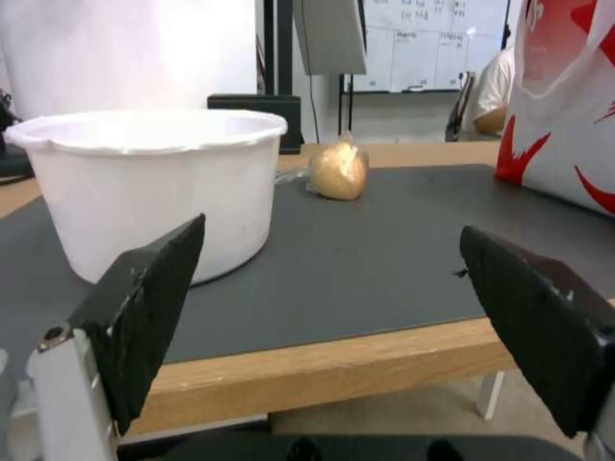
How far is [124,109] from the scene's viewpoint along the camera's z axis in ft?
2.33

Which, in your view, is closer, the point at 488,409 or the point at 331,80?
the point at 488,409

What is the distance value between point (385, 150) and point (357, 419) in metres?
0.78

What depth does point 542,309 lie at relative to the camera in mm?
82

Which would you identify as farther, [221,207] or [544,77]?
[544,77]

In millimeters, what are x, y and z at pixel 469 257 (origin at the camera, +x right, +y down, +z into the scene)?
(60, 8, 115)

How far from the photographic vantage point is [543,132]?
43.8 cm

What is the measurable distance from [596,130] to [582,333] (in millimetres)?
432

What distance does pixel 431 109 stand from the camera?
3.04m

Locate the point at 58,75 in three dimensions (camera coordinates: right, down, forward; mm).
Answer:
(-540, -252, 667)

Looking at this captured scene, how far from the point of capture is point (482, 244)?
0.350 ft

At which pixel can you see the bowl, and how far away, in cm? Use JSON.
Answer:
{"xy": [147, 186], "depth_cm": 21.0}

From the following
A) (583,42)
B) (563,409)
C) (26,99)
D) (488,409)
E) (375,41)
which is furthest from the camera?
(375,41)

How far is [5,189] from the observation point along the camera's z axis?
453 millimetres

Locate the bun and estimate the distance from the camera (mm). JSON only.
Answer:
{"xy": [337, 169], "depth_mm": 417}

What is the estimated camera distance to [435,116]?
3.07m

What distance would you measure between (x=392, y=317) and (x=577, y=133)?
35.3 cm

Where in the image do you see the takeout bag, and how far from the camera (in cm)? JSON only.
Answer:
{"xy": [564, 129], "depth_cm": 40.9}

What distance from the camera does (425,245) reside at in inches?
13.00

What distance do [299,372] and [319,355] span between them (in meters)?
0.02
